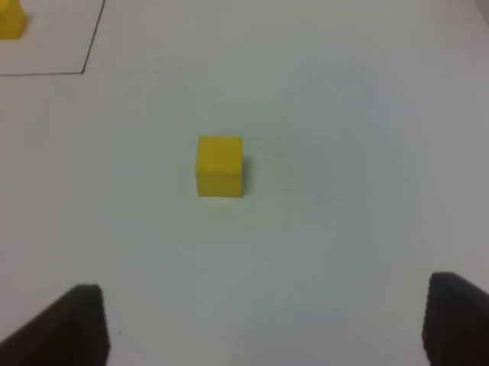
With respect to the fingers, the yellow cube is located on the left.
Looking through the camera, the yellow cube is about 389 mm away.
